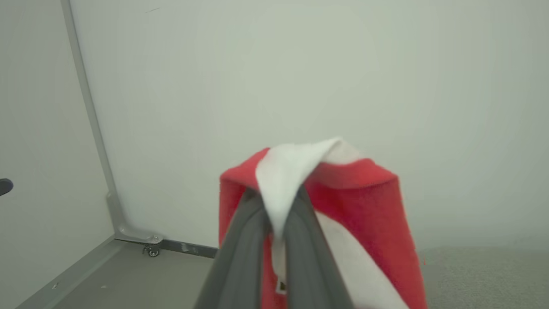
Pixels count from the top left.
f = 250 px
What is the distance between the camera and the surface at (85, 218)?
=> roughly 85.3 cm
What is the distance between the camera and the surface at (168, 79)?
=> roughly 76.3 cm
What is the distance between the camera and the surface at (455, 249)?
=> roughly 44.3 cm
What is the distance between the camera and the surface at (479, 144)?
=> roughly 59.0 cm
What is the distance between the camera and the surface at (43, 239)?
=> roughly 71.7 cm
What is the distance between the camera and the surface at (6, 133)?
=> roughly 62.6 cm
